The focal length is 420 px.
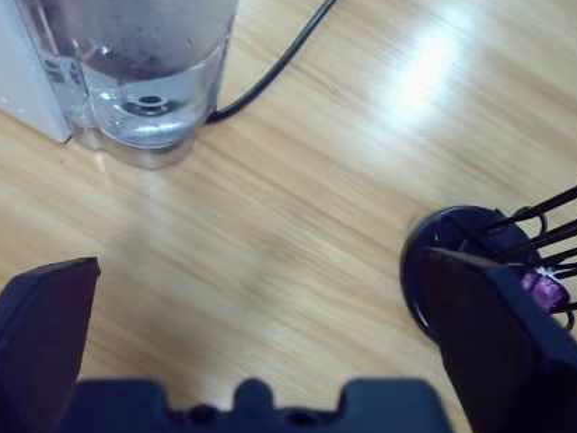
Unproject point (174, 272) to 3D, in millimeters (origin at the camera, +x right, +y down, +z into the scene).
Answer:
(-70, 34, 249)

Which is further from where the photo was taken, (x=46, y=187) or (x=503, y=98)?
(x=503, y=98)

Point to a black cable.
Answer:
[310,24]

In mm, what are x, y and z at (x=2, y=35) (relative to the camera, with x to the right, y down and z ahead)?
(-122, -77, 179)

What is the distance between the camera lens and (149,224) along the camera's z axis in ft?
0.84

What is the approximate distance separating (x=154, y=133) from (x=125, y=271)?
8.2 cm

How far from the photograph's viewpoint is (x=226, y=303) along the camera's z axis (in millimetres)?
251

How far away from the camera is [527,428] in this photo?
0.08 m

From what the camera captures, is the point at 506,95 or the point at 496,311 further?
the point at 506,95

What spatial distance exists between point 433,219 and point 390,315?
0.08 m

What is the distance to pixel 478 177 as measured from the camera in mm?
338

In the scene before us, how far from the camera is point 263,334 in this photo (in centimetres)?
25.0

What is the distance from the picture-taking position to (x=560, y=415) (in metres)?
0.07

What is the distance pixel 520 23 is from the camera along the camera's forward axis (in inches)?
16.12

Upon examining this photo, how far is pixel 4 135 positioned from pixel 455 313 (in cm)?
27.3

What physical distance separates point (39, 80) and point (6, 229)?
89 mm

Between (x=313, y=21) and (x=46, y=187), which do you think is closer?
(x=46, y=187)

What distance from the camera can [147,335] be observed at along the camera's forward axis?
0.23m
